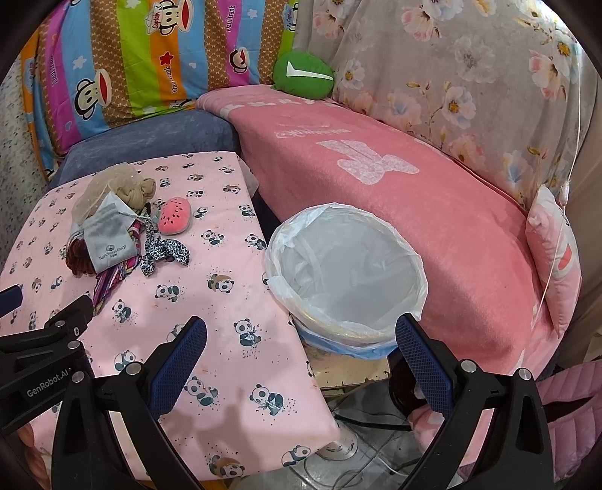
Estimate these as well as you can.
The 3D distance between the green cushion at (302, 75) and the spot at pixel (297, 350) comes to 1323mm.
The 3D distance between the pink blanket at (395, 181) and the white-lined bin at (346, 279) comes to 259mm.
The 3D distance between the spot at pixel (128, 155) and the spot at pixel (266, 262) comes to 664mm.
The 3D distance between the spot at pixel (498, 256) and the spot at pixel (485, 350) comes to 226mm.
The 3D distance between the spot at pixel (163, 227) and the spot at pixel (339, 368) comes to 453mm.
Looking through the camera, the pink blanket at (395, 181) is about 508mm away.
